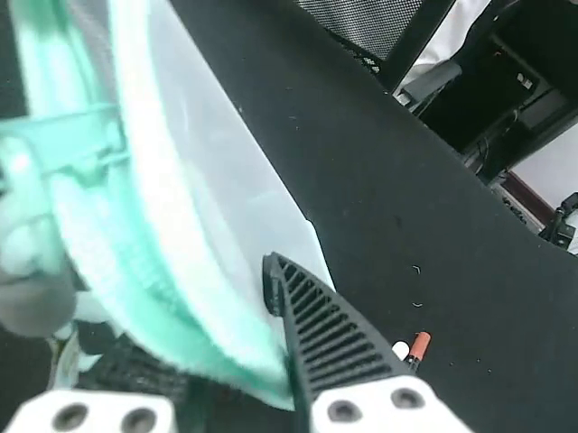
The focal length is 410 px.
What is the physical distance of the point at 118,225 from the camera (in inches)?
3.59

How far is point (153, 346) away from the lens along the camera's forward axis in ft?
0.288

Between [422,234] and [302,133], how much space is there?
0.489 ft

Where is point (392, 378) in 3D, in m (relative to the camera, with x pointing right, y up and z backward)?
(0.021, -0.033, -0.082)

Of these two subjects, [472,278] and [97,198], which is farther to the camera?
[472,278]

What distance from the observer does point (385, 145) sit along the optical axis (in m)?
0.431

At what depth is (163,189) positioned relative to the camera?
88mm

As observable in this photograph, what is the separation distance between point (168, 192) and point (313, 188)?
0.943ft

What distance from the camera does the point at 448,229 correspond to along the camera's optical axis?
396 mm

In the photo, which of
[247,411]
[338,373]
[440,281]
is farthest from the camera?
[440,281]

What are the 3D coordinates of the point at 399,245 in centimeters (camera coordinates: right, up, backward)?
(10.3, -3.2, -36.6)

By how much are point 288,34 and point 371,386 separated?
0.467 m

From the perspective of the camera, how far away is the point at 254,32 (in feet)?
1.521

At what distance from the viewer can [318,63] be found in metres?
0.469

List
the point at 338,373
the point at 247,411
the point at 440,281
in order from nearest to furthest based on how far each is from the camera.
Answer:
the point at 338,373 → the point at 247,411 → the point at 440,281

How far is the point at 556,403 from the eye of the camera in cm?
33.2

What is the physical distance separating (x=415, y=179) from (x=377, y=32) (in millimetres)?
313

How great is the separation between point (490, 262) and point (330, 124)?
0.204 m

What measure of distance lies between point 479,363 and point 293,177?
216 millimetres

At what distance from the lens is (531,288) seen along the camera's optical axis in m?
0.390

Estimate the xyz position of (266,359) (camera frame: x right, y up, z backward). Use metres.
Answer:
(-0.004, -0.033, -0.091)

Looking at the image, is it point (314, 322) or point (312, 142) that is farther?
point (312, 142)

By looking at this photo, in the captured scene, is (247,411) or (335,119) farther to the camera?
(335,119)
